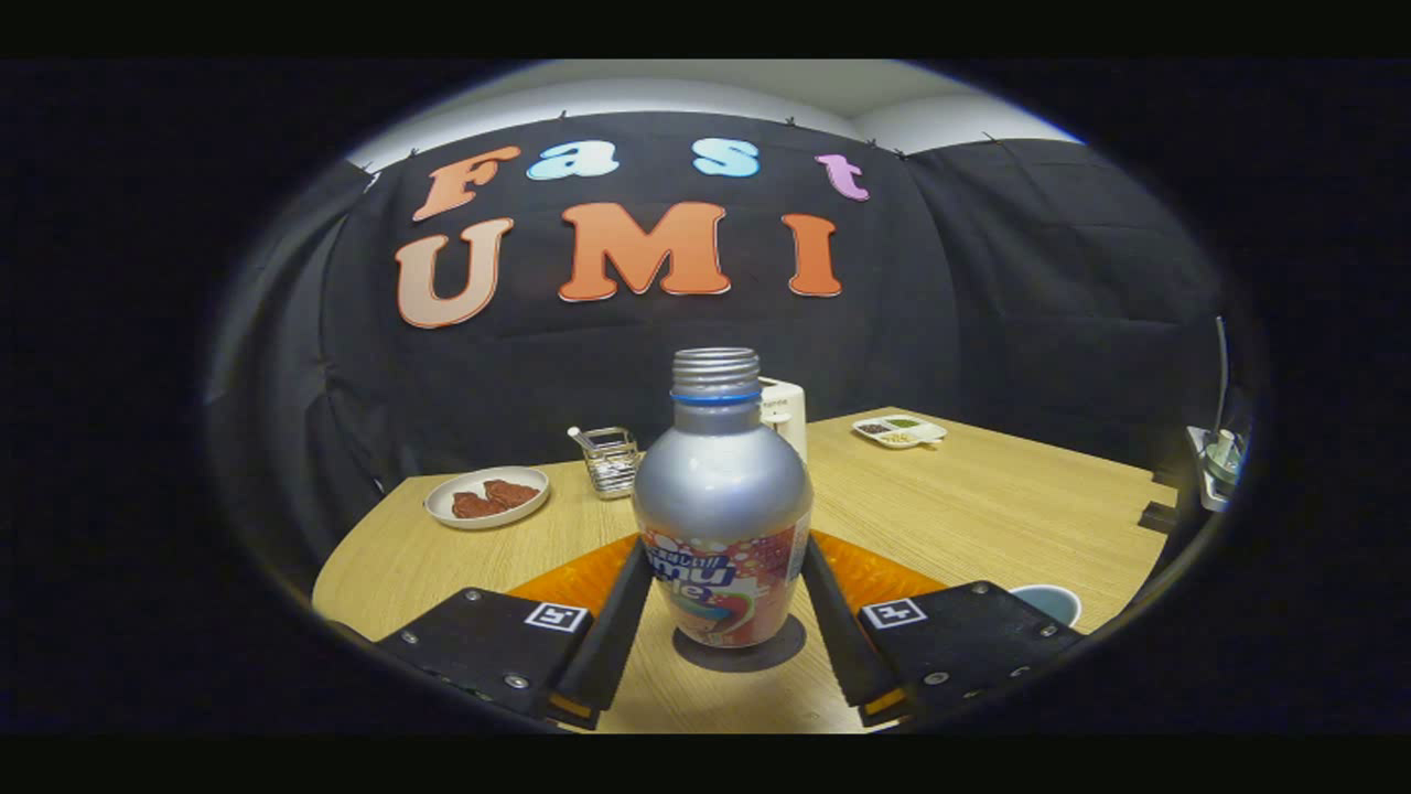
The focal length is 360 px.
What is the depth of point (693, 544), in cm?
10.2
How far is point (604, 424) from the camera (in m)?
0.640
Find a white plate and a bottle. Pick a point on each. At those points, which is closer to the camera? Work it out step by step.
White plate: at (904, 437), depth ≈ 55.2 cm
Bottle: at (722, 494), depth ≈ 10.0 cm
Depths: 10.0 < 55.2
Answer: bottle
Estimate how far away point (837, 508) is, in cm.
37.4
